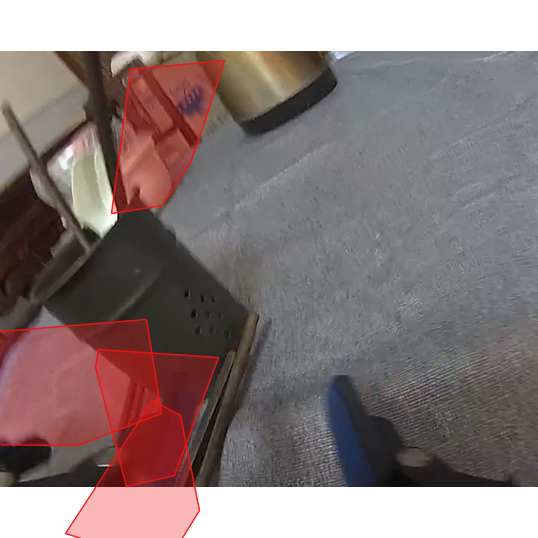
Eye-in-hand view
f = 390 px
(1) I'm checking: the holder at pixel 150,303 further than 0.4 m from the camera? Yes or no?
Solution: No
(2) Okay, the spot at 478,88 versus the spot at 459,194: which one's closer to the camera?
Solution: spot at 459,194
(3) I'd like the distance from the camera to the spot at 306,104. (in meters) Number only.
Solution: 0.456
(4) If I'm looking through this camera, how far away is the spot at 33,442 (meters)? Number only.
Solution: 0.173
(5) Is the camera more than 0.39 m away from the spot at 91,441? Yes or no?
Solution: No
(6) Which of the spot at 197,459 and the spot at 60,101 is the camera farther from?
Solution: spot at 60,101
